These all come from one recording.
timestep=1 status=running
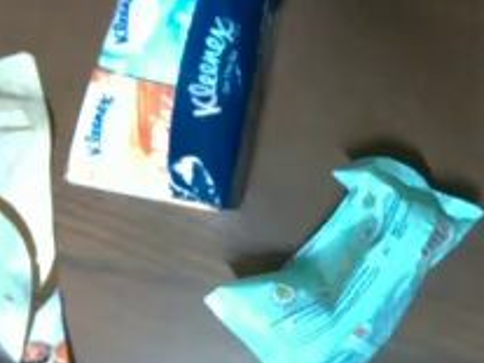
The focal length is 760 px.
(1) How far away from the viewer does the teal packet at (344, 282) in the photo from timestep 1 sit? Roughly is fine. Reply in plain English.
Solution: The photo places the teal packet at (344, 282) in the photo from timestep 1 at a depth of 35 centimeters.
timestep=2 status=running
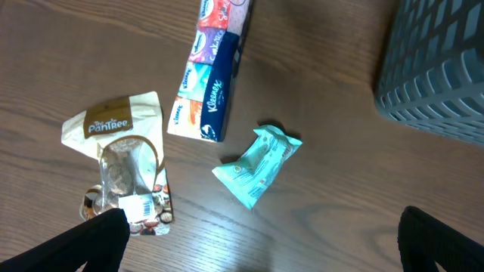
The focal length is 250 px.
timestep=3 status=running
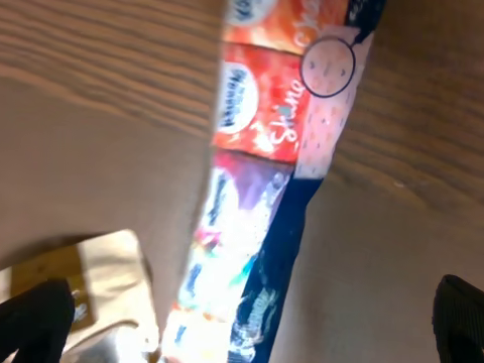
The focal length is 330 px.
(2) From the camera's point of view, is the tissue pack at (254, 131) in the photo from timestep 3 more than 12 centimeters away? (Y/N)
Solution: Y
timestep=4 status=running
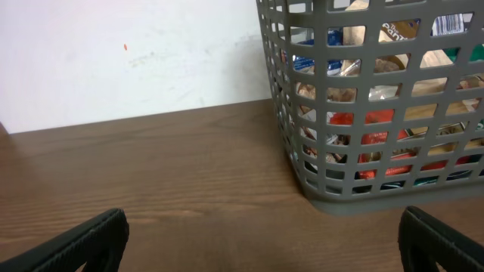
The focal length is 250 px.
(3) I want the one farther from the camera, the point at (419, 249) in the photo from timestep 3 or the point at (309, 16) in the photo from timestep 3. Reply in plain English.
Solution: Checking the point at (419, 249) in the photo from timestep 3 against the point at (309, 16) in the photo from timestep 3, the farther from the camera turns out to be the point at (419, 249) in the photo from timestep 3.
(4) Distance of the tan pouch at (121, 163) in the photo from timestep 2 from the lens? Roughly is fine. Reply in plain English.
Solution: The tan pouch at (121, 163) in the photo from timestep 2 is at a depth of 37 centimeters.
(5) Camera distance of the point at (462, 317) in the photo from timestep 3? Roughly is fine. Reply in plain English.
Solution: The z-distance from the camera to the point at (462, 317) in the photo from timestep 3 is 8 centimeters.
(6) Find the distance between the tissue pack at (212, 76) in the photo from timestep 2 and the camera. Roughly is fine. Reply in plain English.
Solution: The camera is separated from the tissue pack at (212, 76) in the photo from timestep 2 by 34 centimeters.
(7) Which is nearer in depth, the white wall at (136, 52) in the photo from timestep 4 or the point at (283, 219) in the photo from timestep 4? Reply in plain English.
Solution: Looking at the white wall at (136, 52) in the photo from timestep 4 and the point at (283, 219) in the photo from timestep 4, the camera sits closer to the point at (283, 219) in the photo from timestep 4.
